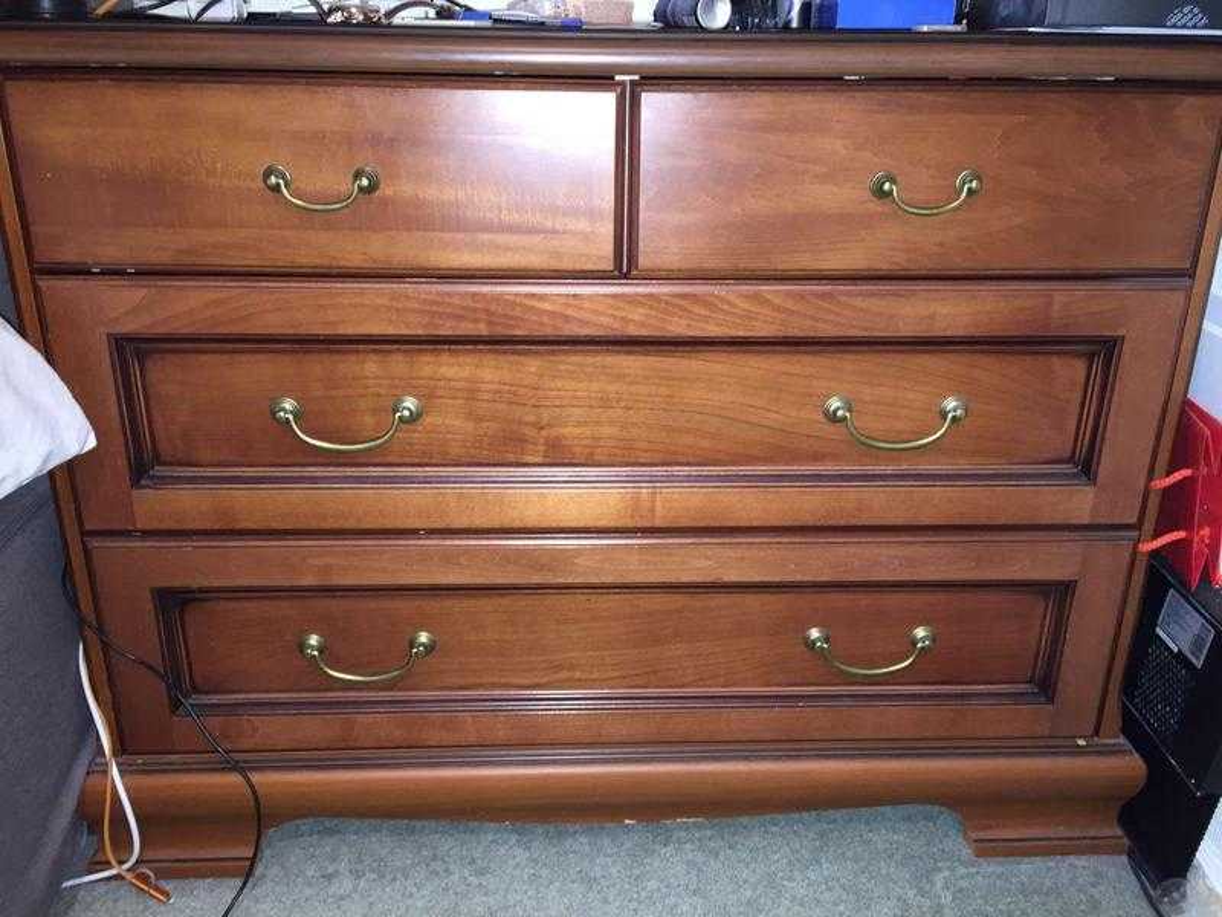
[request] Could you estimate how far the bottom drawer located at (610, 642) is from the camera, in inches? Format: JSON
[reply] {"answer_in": 65.7}
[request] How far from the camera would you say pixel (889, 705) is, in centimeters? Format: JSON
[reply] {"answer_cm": 170.4}
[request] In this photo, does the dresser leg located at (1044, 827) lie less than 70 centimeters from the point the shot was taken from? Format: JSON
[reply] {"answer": false}
